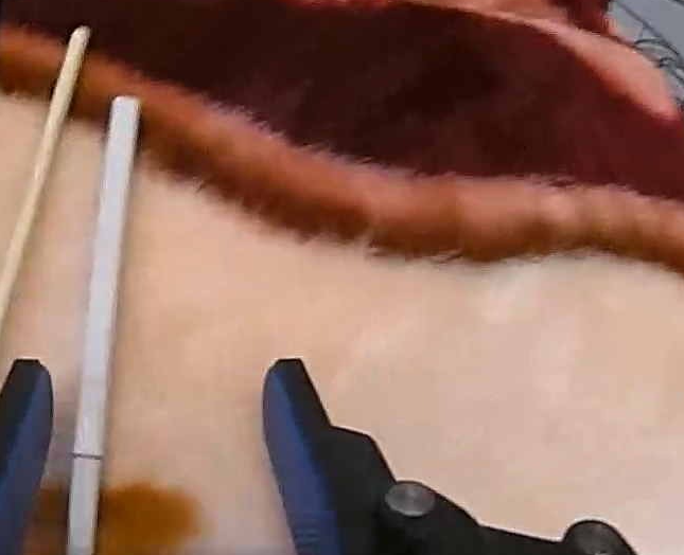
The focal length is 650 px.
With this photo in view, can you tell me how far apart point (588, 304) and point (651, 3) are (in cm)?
132.5

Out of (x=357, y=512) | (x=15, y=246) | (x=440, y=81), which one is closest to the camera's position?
(x=357, y=512)

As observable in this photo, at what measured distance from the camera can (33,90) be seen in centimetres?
15.3

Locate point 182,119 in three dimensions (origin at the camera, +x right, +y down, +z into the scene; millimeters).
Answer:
(-39, -40, 157)

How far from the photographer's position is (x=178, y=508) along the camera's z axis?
12.2cm

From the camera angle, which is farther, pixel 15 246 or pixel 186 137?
pixel 186 137

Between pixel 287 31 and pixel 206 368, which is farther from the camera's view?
pixel 287 31

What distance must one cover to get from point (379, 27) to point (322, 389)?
0.10 meters

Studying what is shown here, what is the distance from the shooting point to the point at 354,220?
6.08 inches

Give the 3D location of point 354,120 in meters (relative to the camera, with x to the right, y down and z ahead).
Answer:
(0.004, -0.040, 0.166)

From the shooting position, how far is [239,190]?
152 mm

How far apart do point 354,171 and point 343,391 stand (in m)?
0.06

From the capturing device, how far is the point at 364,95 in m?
0.17

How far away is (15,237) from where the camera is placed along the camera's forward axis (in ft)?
0.44

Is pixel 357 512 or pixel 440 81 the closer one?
pixel 357 512

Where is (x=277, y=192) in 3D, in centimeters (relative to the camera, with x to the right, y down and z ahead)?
(-1.5, -2.0, 15.4)

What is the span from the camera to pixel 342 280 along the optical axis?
5.82 inches

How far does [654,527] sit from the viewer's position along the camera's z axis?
0.455ft

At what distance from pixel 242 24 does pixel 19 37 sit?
0.213 feet

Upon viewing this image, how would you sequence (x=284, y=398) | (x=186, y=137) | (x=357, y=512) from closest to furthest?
(x=357, y=512), (x=284, y=398), (x=186, y=137)

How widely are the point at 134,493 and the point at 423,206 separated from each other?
0.09 metres

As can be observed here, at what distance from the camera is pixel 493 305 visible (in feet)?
0.50

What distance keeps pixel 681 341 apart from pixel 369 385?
89 millimetres
